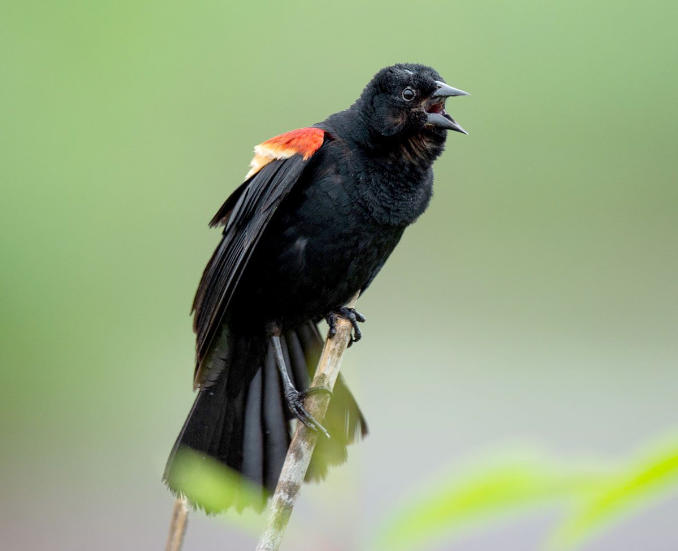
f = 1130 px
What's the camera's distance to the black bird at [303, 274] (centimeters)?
44.9 cm.
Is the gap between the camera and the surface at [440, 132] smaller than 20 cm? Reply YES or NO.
NO.
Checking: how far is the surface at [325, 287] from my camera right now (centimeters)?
45.3 cm.
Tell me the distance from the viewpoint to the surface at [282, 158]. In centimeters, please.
44.9 cm.
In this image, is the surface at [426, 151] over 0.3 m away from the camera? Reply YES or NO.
YES.
